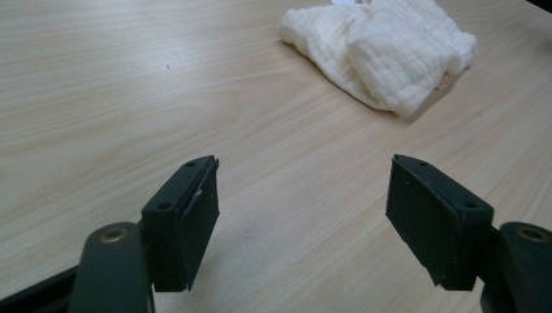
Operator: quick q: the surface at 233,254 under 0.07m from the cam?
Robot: nope
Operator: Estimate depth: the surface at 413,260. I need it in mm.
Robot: ~143mm
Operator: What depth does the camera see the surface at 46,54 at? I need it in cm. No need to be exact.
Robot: ~18cm
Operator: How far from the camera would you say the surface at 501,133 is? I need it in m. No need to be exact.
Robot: ~0.22m
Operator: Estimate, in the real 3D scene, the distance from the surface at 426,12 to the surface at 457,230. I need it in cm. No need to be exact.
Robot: ~28cm
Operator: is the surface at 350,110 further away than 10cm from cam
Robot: yep
